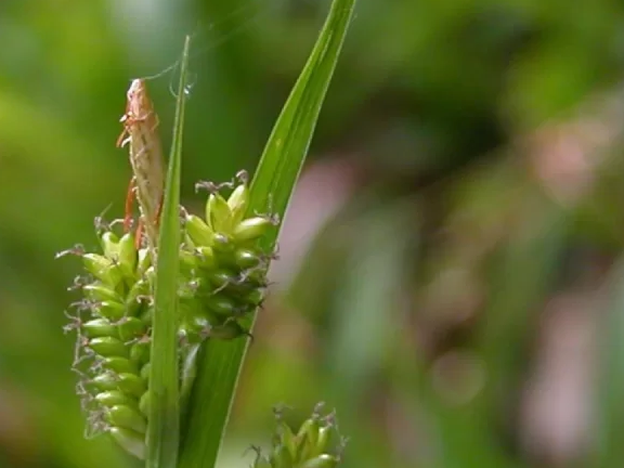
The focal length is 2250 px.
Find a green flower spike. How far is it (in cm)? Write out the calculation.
Position in the image: (116, 337)
Opposite edges: (113, 225), (129, 451)
Size in pixels = sqrt((129 - 113)^2 + (451 - 225)^2) = 227 px
Actual size ≈ 1.2 cm
Depth = focal length * actual size / size in pixels = 2250 * 1.2 / 227 = 11.9 cm
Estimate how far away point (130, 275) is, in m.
0.123
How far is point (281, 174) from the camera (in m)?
0.123
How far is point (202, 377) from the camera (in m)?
0.126
